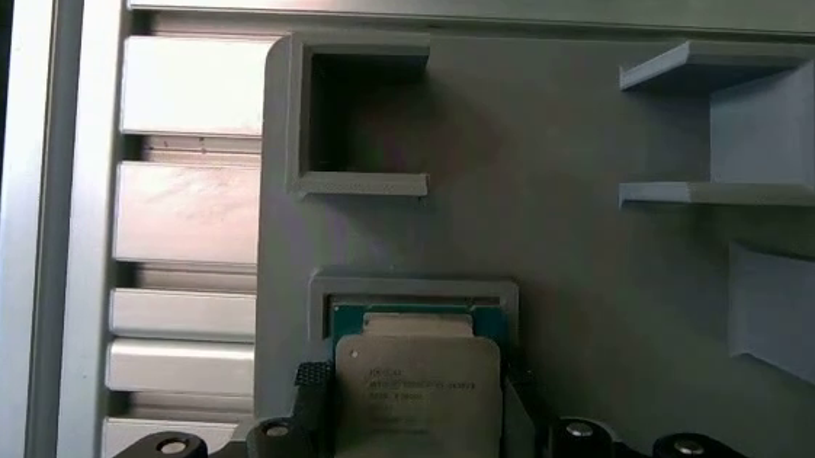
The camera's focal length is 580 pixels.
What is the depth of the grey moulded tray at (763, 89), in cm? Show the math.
True span ~ 3.8 cm
Opposite edges: (723, 203), (725, 43)
Span in the image = sqrt((725 - 723)**2 + (203 - 43)**2) = 160 px
Distance from the camera = focal length * true span / span in the image = 580 * 3.8 / 160 = 13.8 cm
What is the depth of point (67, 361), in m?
0.179
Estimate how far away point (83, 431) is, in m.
0.178
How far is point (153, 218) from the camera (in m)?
0.181
